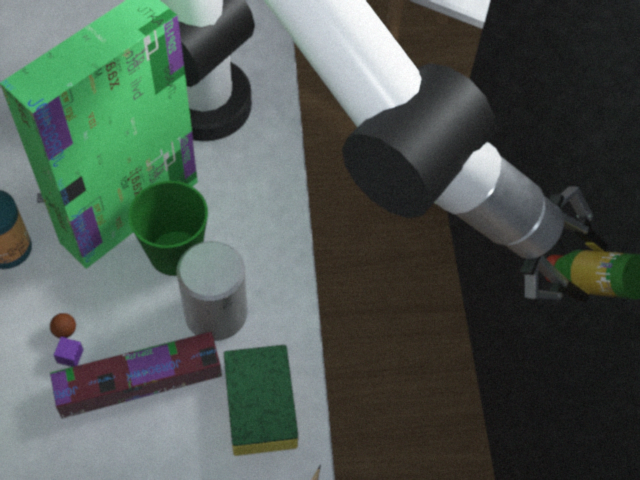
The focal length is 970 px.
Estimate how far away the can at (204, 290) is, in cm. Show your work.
True size ≈ 7.0 cm
Edges: (180, 292), (245, 289)
Size in the image = √((245 - 180)² + (292 - 289)²) = 65 px
Distance = focal length · true size / size in the image = 970 · 7.0 / 65 = 104.5 cm
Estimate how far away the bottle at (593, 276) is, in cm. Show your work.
True size ≈ 4.2 cm
Edges: (592, 293), (595, 251)
Size in the image = √((595 - 592)² + (293 - 251)²) = 42 px
Distance = focal length · true size / size in the image = 970 · 4.2 / 42 = 97.0 cm
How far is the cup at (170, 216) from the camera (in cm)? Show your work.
True size ≈ 9.3 cm
Edges: (144, 251), (193, 188)
Size in the image = √((193 - 144)² + (251 - 188)²) = 80 px
Distance = focal length · true size / size in the image = 970 · 9.3 / 80 = 112.8 cm
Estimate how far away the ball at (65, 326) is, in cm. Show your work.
True size ≈ 2.9 cm
Edges: (49, 326), (75, 326)
Size in the image = 75 - 49 = 26 px
Distance = focal length · true size / size in the image = 970 · 2.9 / 26 = 108.2 cm
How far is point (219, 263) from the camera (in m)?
1.055
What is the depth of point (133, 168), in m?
1.103
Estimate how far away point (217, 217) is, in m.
1.214
